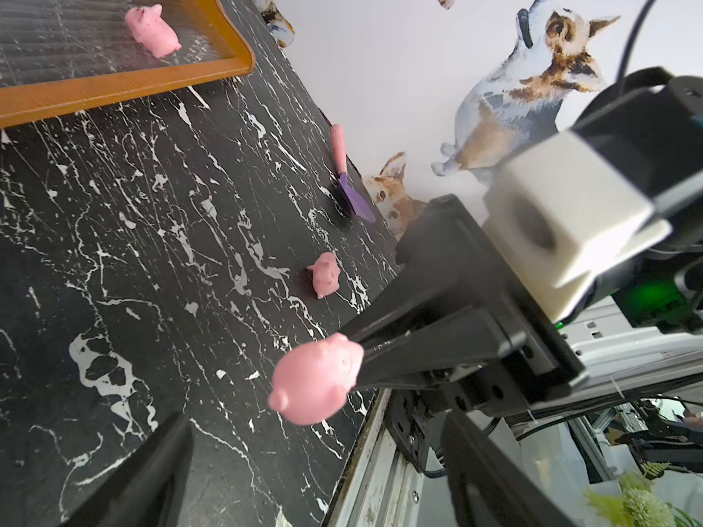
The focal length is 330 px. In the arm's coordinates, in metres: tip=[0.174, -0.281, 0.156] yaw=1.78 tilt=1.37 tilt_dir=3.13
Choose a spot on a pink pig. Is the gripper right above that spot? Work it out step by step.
Pink pig: at (318, 370)
Spot straight below the gripper: (102, 503)
Gap right in the picture ≈ 0.005 m
Gap up in the picture ≈ 0.020 m
Picture right, in the arm's axes = (cos(yaw), sin(yaw)) = (cos(1.78), sin(1.78)) = (-0.208, 0.978)
Picture up, in the arm's axes = (-sin(yaw), cos(yaw)) = (-0.978, -0.208)
Move = gap right × picture right + gap up × picture up = 0.005 × (-0.208, 0.978) + 0.020 × (-0.978, -0.208) = (-0.021, 0.001) m
New position = tip + move = (0.174, -0.281) + (-0.021, 0.001) = (0.153, -0.280) m
Length of the move = √((-0.021)² + 0.001²) = 0.021 m
Lined up (within 0.02 m)? 0.021 ≥ 0.02, so no
